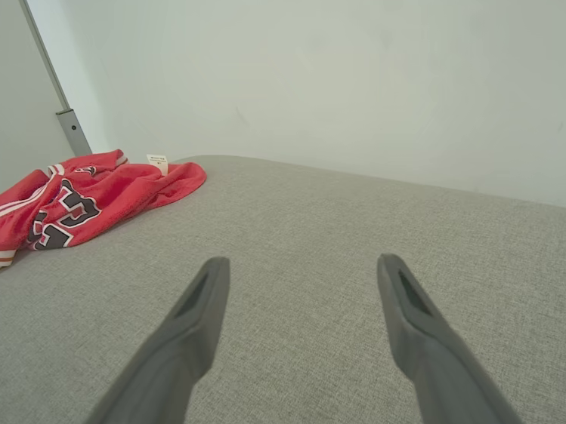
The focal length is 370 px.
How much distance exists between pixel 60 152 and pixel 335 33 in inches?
33.75

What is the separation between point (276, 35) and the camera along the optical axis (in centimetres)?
66.5

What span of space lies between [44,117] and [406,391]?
1.163 meters

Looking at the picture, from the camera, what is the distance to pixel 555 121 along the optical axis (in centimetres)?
44.6

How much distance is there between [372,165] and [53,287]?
0.489 metres

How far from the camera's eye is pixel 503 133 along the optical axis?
0.489 m

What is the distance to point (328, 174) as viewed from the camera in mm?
470

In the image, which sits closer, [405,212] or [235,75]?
[405,212]

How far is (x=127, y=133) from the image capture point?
108.7 cm

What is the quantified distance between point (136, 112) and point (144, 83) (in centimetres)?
10.2

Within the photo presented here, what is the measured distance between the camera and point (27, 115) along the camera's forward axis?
3.349 ft

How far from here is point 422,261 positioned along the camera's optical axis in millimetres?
268

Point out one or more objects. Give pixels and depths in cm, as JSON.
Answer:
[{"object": "jersey", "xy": [59, 210], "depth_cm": 41.0}]

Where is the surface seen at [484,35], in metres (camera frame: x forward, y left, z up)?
(0.468, -0.255, 0.224)

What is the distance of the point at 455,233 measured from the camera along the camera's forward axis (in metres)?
0.297

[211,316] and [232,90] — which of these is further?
[232,90]

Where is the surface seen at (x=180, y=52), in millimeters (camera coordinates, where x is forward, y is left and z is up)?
(827, 209, 330)

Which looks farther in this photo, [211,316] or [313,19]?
[313,19]
